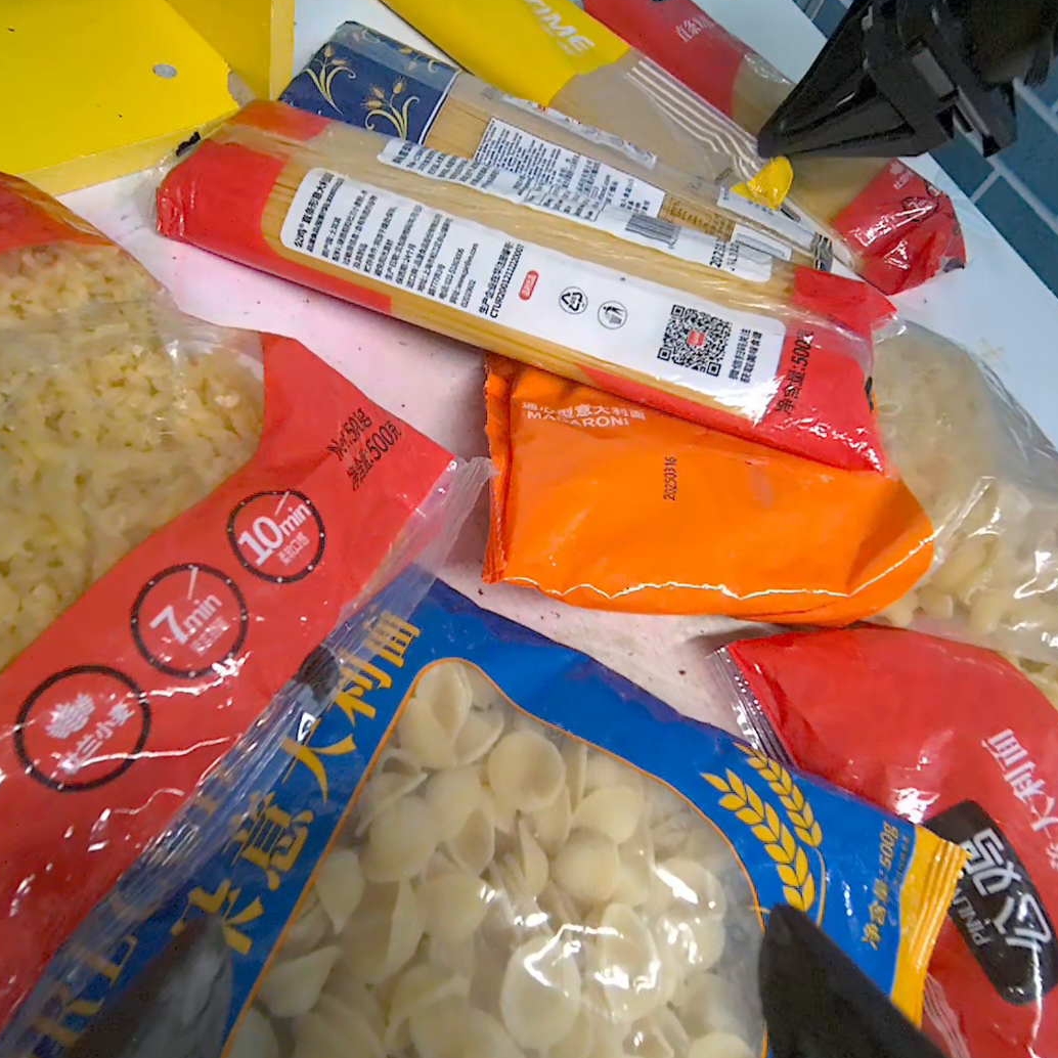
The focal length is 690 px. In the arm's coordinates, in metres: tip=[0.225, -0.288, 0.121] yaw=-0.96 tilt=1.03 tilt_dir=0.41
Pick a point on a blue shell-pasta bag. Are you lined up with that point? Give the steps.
Blue shell-pasta bag: at (498, 878)
Where the gripper would land if lowered vertically: (382, 959)
Error right in the picture ≈ 0.028 m
Error up in the picture ≈ 0.016 m
Picture right, in the arm's axes = (cos(yaw), sin(yaw)) = (cos(-0.96), sin(-0.96)) = (0.574, -0.819)
Picture up, in the arm's axes = (-sin(yaw), cos(yaw)) = (0.819, 0.574)
Move = error right × picture right + error up × picture up = 0.028 × (0.574, -0.819) + 0.016 × (0.819, 0.574) = (0.029, -0.014) m
Goal = tip + move = (0.225, -0.288) + (0.029, -0.014) = (0.254, -0.302) m
Length of the move = √(0.029² + (-0.014)²) = 0.032 m
Lined up (within 0.02 m)? 0.032 ≥ 0.02, so no
